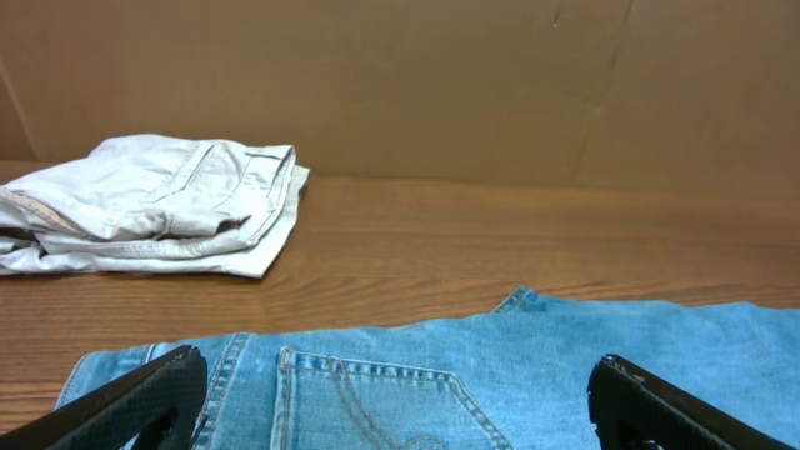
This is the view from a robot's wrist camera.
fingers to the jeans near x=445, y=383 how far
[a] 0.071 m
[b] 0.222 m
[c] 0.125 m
b
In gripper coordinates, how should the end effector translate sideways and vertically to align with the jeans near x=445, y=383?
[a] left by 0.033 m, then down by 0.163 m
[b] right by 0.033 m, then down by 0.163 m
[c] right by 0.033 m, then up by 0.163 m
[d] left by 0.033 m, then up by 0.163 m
b
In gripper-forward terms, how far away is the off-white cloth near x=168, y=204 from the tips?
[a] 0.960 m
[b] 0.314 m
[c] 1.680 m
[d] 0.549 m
b
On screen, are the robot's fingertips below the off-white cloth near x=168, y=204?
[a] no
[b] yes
b
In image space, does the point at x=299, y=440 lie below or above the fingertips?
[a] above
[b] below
b
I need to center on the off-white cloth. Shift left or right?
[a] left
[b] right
a
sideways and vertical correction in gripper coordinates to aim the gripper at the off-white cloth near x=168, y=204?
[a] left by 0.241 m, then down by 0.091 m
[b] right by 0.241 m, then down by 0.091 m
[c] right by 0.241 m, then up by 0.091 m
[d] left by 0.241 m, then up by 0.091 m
a
